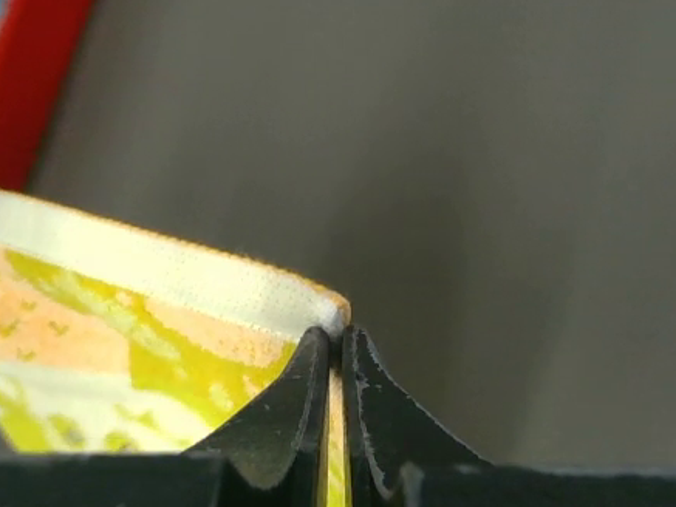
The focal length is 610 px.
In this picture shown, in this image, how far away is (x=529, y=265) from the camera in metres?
0.373

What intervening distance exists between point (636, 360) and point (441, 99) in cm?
20.7

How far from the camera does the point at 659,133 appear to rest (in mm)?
359

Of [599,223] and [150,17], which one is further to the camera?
[150,17]

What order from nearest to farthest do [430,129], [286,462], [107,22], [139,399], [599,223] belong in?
[286,462]
[139,399]
[599,223]
[430,129]
[107,22]

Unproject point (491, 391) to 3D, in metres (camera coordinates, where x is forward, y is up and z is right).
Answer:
(0.369, -0.085, 0.094)

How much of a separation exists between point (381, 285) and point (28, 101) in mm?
350

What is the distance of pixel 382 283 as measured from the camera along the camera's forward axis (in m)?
0.405

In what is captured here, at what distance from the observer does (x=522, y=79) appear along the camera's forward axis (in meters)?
0.394

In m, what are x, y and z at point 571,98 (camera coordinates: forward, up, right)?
(0.381, 0.099, 0.149)

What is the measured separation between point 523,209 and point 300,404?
31.5cm

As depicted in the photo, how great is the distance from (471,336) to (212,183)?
22.6 centimetres

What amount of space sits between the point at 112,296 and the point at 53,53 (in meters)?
0.420

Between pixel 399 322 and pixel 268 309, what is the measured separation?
250 millimetres

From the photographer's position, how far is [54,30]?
0.526 metres

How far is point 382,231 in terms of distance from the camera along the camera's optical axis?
41.1 centimetres

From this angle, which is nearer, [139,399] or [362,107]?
[139,399]

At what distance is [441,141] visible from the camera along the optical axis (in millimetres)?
407

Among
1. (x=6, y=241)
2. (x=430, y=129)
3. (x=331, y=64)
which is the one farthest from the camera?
(x=331, y=64)

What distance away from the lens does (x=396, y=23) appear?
43.3 centimetres

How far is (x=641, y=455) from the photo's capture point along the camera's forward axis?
1.096 ft

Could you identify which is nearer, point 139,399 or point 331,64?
point 139,399

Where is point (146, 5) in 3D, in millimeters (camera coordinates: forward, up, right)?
(521, 212, -164)
